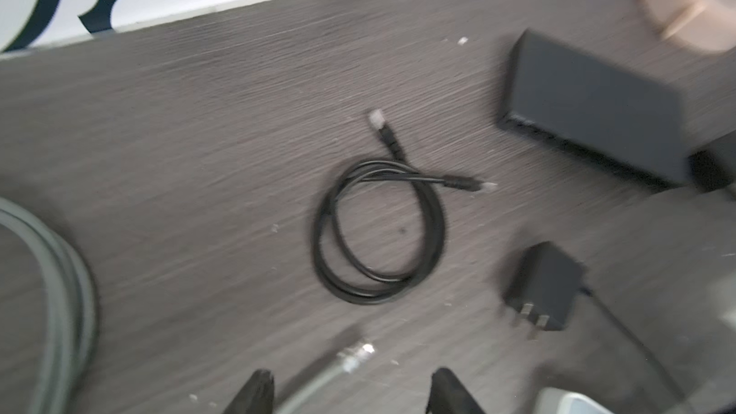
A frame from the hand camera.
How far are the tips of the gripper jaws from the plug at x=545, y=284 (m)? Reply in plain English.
The straight-line distance between the gripper tips and the plug at x=545, y=284 is 0.183 metres.
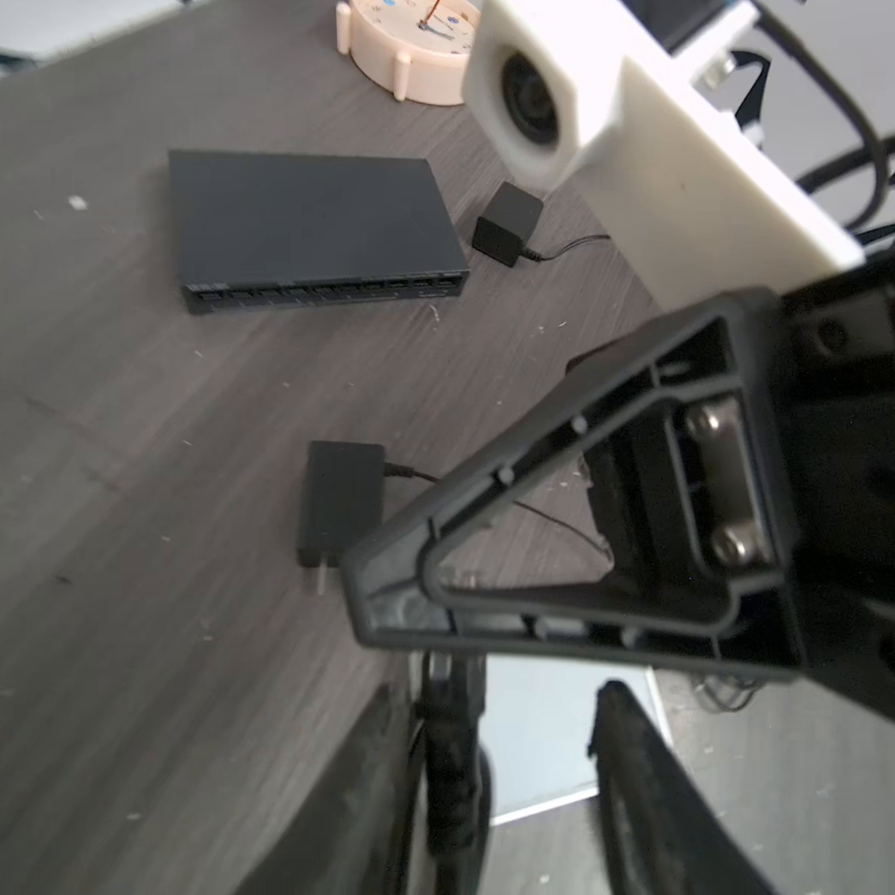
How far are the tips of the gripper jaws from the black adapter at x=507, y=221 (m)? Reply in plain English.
The straight-line distance between the gripper tips and the black adapter at x=507, y=221 is 0.314 metres.
